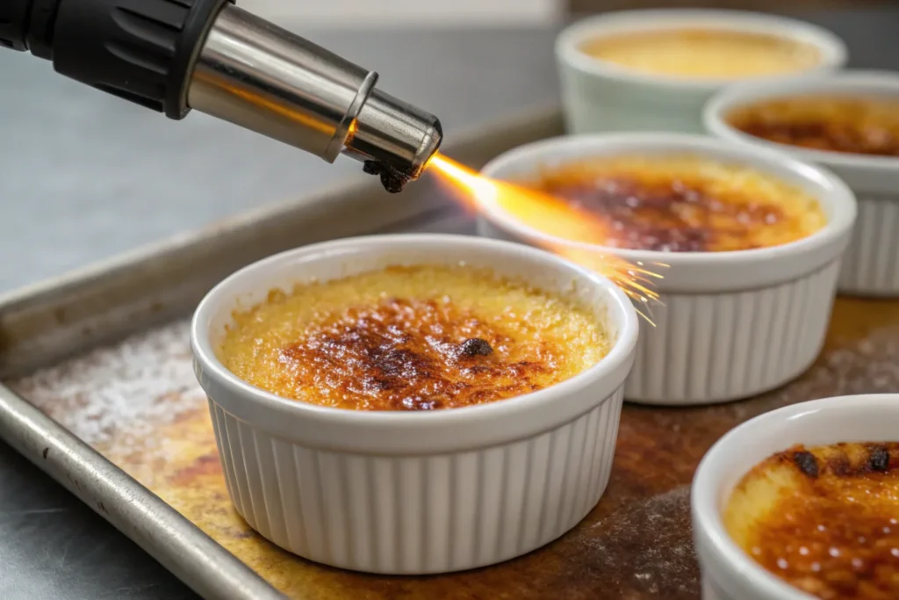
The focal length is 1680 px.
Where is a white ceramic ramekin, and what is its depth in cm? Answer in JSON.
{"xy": [417, 454], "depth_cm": 31.4}
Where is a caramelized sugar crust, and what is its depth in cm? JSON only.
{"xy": [411, 339], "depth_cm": 36.1}
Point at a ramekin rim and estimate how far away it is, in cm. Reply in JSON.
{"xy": [413, 416], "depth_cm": 31.0}
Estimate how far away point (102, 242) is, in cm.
48.8
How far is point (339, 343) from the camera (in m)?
0.359
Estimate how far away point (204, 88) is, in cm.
30.4
